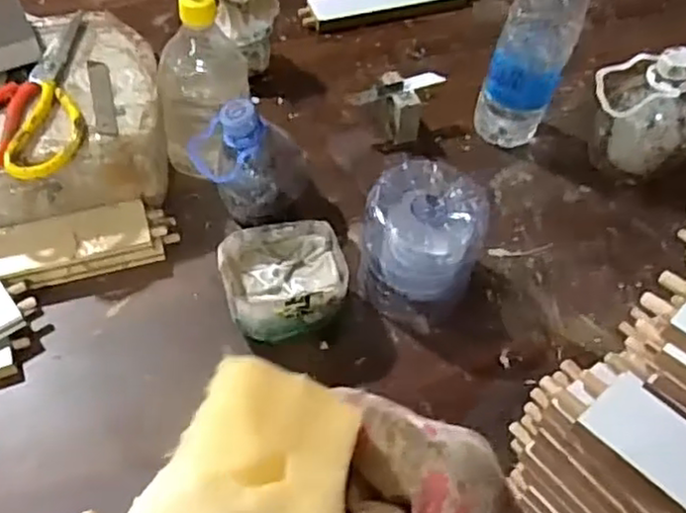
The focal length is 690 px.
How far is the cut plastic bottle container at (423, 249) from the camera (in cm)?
59.3
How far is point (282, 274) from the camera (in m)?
0.558
